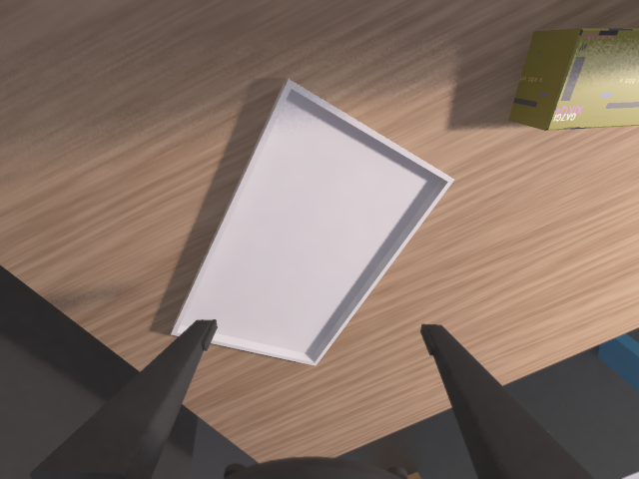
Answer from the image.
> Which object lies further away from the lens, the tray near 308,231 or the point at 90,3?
The tray near 308,231
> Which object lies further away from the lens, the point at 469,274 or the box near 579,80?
The point at 469,274
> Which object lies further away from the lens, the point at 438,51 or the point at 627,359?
The point at 627,359
